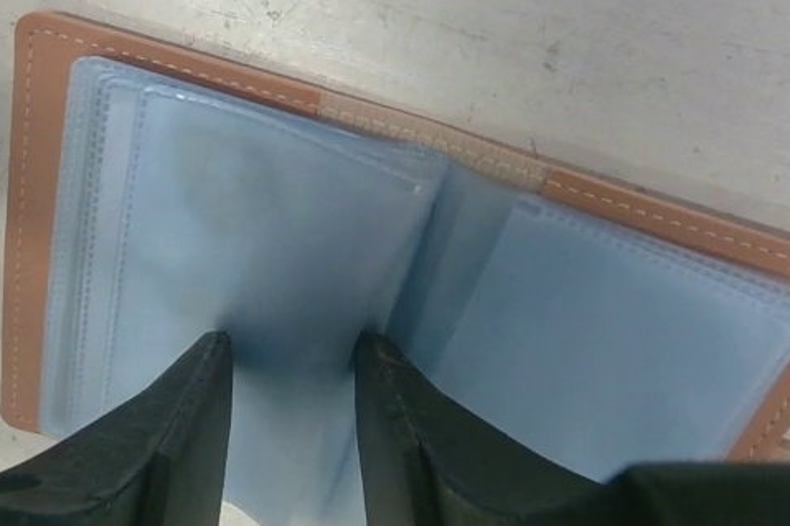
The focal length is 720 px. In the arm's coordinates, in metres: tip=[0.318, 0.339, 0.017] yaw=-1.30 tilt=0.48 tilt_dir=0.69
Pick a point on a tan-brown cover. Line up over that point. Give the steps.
Tan-brown cover: at (56, 37)
Where the gripper would land: (291, 347)
Offset right in the picture ~ -0.048 m
Offset up in the picture ~ 0.060 m
Picture right, in the arm's axes = (cos(yaw), sin(yaw)) = (cos(-1.30), sin(-1.30)) = (0.267, -0.964)
Picture up, in the arm's axes = (-sin(yaw), cos(yaw)) = (0.964, 0.267)
Move = offset right * picture right + offset up * picture up = -0.048 * (0.267, -0.964) + 0.060 * (0.964, 0.267) = (0.045, 0.062) m
New position = tip + move = (0.318, 0.339) + (0.045, 0.062) = (0.363, 0.401) m
Distance to move = sqrt(0.045**2 + 0.062**2) = 0.077 m
Lined up to begin with (within 0.02 m)? 0.077 >= 0.02, so no
